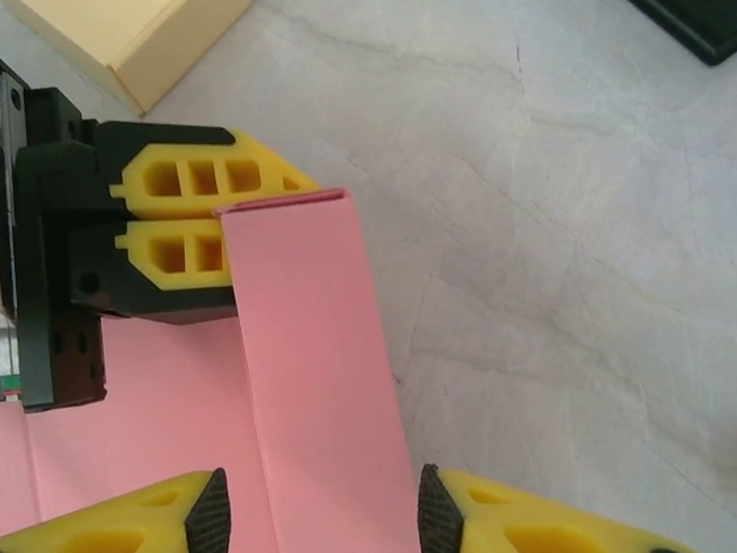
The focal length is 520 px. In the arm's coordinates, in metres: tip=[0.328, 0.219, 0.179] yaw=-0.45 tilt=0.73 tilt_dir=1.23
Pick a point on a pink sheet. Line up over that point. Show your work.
Pink sheet: at (308, 446)
Where the gripper would land: (342, 480)
Error right in the picture ≈ -0.009 m
Error up in the picture ≈ 0.010 m
Picture right, in the arm's axes = (cos(yaw), sin(yaw)) = (cos(-0.45), sin(-0.45)) = (0.900, -0.435)
Picture up, in the arm's axes = (-sin(yaw), cos(yaw)) = (0.435, 0.900)
Move = error right · picture right + error up · picture up = -0.009 · (0.900, -0.435) + 0.010 · (0.435, 0.900) = (-0.004, 0.013) m
Target = tip + move = (0.328, 0.219) + (-0.004, 0.013) = (0.324, 0.232) m
Length of the move = √((-0.004)² + 0.013²) = 0.014 m
Lined up before the move (within 0.02 m)? 0.014 < 0.02, so yes
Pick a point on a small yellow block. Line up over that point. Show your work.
Small yellow block: at (135, 39)
Where the gripper would land: (342, 480)
Error right in the picture ≈ -0.114 m
Error up in the picture ≈ 0.229 m
Picture right, in the arm's axes = (cos(yaw), sin(yaw)) = (cos(-0.45), sin(-0.45)) = (0.900, -0.435)
Picture up, in the arm's axes = (-sin(yaw), cos(yaw)) = (0.435, 0.900)
Move = error right · picture right + error up · picture up = -0.114 · (0.900, -0.435) + 0.229 · (0.435, 0.900) = (-0.003, 0.256) m
Target = tip + move = (0.328, 0.219) + (-0.003, 0.256) = (0.325, 0.475) m
Length of the move = √((-0.003)² + 0.256²) = 0.256 m
Lined up before the move (within 0.02 m)? 0.256 ≥ 0.02, so no
